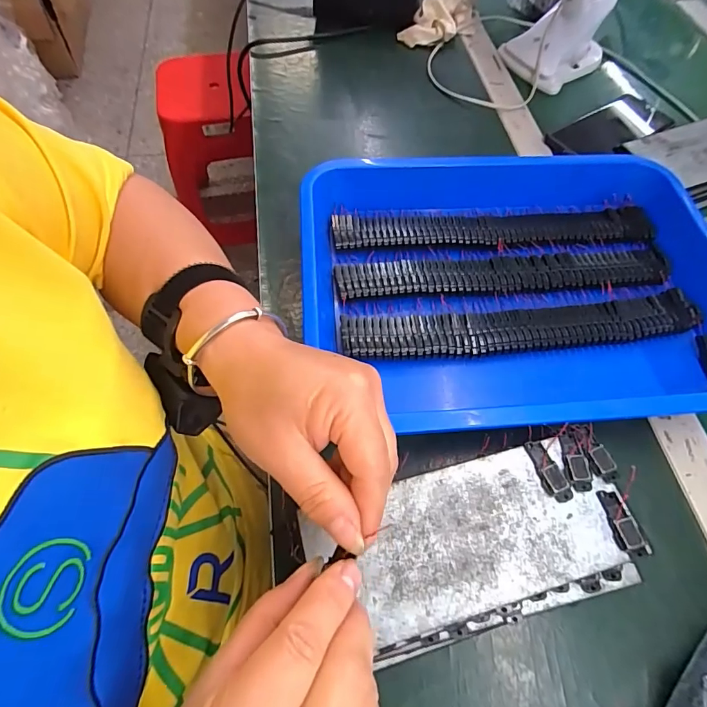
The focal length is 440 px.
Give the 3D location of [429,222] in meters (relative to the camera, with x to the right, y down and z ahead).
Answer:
(0.073, -0.126, 0.409)

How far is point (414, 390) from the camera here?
1.139 ft

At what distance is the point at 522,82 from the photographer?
0.555m

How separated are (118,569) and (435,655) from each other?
0.186 meters

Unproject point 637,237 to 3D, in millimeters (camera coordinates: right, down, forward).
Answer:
(275, -113, 410)

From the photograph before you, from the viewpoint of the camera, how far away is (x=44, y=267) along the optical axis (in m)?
0.218

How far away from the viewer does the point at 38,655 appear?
19.3 centimetres

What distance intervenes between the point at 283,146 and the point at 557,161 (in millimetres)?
291

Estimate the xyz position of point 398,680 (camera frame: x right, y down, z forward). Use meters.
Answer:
(0.027, 0.188, 0.262)

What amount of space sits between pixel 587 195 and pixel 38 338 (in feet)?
1.562

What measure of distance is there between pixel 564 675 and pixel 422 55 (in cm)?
68.0

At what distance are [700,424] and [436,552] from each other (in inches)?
9.66

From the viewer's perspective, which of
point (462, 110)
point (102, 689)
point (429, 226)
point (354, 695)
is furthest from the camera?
point (462, 110)

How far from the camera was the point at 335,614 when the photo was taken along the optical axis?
0.175 meters

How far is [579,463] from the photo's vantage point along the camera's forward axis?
11.16 inches

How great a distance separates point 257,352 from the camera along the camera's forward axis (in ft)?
0.707

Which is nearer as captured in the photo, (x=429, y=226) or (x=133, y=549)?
(x=133, y=549)

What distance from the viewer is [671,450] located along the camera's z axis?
331mm

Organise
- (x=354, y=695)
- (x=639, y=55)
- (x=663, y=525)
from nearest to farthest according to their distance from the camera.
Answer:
1. (x=354, y=695)
2. (x=663, y=525)
3. (x=639, y=55)

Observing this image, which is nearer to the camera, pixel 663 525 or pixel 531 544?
pixel 531 544

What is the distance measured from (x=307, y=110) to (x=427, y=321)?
33.1 cm

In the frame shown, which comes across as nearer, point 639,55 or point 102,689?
point 102,689

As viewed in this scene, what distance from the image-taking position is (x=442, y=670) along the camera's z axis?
26.6 cm
